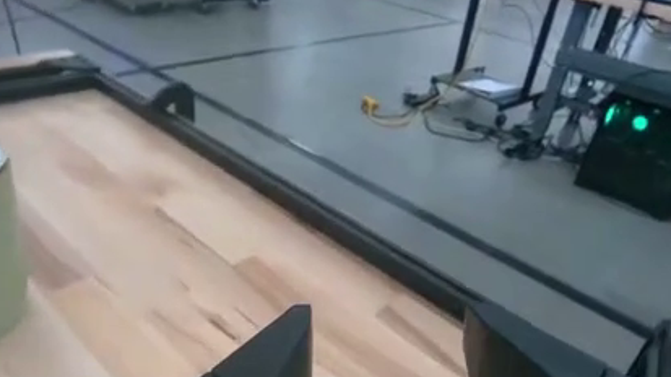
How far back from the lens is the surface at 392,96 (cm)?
344.5 cm
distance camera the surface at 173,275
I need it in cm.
42.5 cm
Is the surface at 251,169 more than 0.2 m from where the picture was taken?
yes
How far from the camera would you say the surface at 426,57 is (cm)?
424.6 cm
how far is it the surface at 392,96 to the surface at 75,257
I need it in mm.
3136 mm
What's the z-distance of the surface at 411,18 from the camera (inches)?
206.1 in
